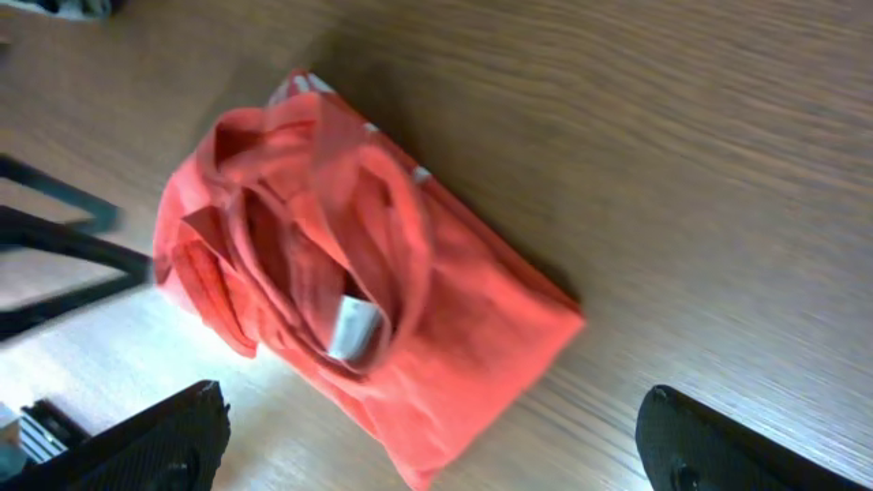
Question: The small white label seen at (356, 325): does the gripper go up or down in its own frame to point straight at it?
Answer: Down.

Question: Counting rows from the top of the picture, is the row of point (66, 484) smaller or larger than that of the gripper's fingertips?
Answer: Larger.

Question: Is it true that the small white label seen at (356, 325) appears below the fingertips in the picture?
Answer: No.

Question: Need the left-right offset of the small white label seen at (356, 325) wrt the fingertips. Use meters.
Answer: 0.041m left.

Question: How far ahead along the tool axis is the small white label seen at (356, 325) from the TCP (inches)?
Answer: 4.9in.

